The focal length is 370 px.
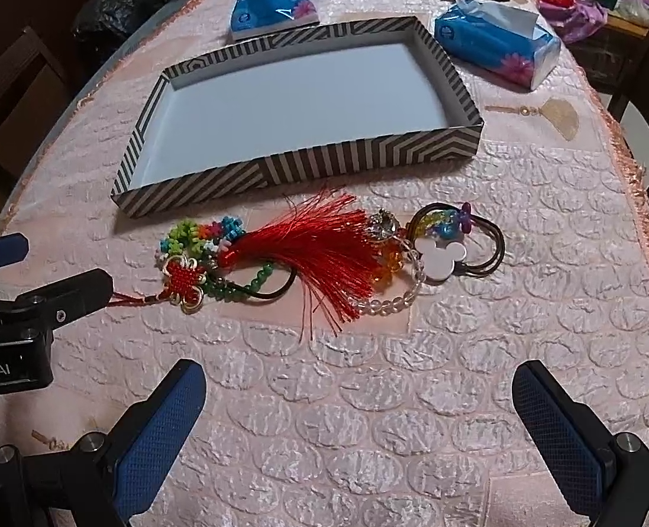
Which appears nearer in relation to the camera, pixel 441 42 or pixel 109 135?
pixel 441 42

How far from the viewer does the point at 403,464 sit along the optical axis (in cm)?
18.9

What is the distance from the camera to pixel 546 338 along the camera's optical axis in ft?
0.674

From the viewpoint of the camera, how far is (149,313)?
0.876 ft

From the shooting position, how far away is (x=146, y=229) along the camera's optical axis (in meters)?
0.310

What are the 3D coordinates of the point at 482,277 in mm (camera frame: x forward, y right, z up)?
(237, 109, -10)

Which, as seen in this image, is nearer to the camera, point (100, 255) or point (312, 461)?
point (312, 461)

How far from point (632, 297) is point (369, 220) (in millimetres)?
216

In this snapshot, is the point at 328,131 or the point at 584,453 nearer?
the point at 584,453

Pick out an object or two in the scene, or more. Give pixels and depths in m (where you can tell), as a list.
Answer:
- mouse-shaped charm (442,257): 0.243 m
- clear bead string (398,301)

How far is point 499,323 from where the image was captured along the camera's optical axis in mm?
219

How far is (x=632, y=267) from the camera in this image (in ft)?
0.696

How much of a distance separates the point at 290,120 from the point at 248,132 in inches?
1.76

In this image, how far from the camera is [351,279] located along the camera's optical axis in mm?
250

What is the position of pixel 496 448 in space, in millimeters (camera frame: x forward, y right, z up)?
(181, 101, -112)

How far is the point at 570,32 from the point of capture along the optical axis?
44.58 inches

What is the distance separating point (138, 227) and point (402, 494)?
0.309 meters

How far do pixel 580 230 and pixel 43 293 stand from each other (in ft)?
1.122
